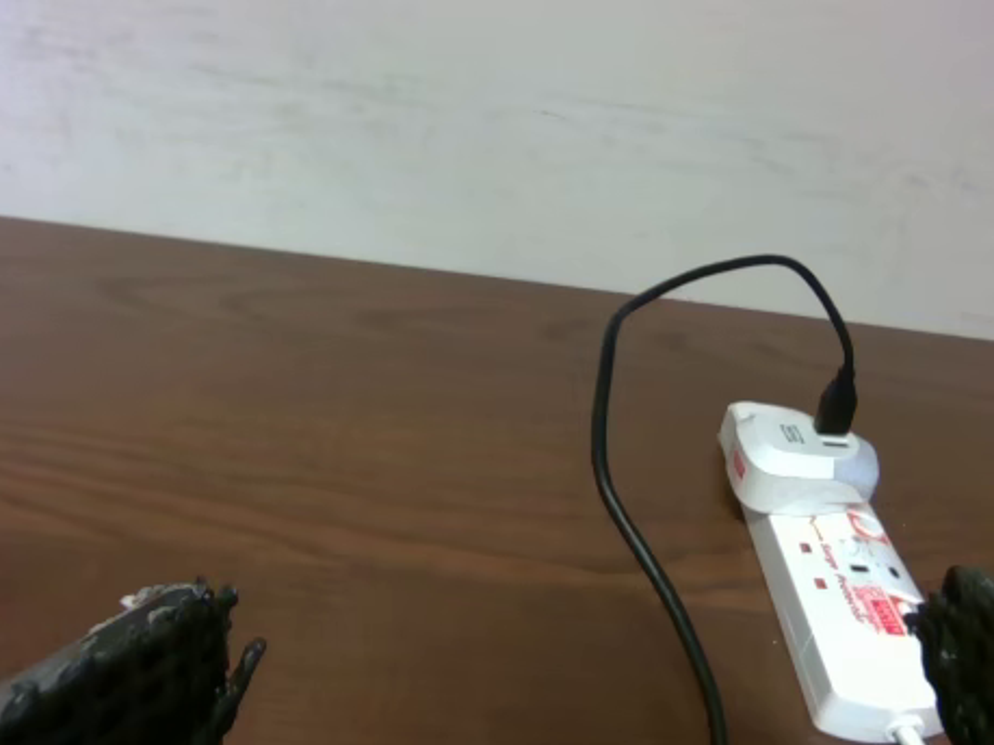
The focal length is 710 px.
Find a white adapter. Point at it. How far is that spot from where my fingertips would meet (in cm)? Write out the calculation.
Where the fingertips would meet: pixel (557, 644), depth: about 9.5 cm
White adapter: pixel (804, 475), depth: about 33.8 cm
Forward = object depth - fingertip depth = 33.8 - 9.5 = 24.3 cm
Right of the fingertips: about 11.8 cm
Down from the fingertips: about 0.8 cm
Distance = sqrt(forward^2 + right^2 + down^2) = sqrt(24.3^2 + 11.8^2 + 0.8^2) = 27.0 cm
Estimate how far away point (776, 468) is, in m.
0.337
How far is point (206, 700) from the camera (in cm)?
8.9
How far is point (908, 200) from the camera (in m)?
0.585
